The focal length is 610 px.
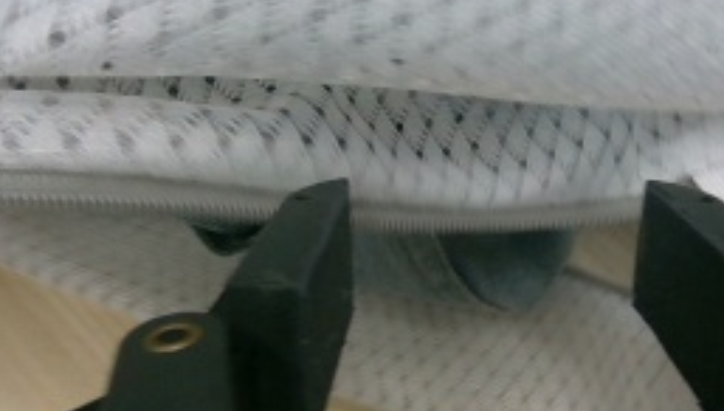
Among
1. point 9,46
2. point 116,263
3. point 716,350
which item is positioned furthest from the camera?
point 116,263

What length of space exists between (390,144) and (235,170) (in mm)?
26

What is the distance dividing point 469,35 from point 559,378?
96 mm

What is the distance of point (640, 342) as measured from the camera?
0.15 m

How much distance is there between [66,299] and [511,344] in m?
0.12

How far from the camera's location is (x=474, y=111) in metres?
0.12

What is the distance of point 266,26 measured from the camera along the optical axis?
0.358 feet

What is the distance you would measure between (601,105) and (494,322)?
0.248 feet

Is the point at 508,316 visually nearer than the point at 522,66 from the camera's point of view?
No

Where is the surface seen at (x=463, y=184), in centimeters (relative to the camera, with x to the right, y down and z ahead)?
(1.9, -0.4, 11.5)

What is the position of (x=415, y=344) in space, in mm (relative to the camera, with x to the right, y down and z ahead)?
(15, 37, 164)

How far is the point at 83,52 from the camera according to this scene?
9.5cm

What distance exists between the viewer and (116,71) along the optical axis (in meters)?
0.10

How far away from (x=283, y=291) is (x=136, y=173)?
4.4cm

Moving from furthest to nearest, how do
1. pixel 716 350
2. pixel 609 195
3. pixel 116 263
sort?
pixel 116 263 → pixel 609 195 → pixel 716 350

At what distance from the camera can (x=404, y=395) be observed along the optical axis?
0.16m

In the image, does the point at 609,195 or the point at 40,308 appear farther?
the point at 40,308

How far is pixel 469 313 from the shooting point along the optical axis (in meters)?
0.17

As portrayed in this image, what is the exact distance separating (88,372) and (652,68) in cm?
15.7

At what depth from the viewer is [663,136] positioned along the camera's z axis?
120 millimetres

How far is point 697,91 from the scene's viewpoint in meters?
0.12

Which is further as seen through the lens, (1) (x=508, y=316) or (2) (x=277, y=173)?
(1) (x=508, y=316)

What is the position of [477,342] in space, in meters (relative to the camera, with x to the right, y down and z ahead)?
(0.032, 0.037, 0.164)
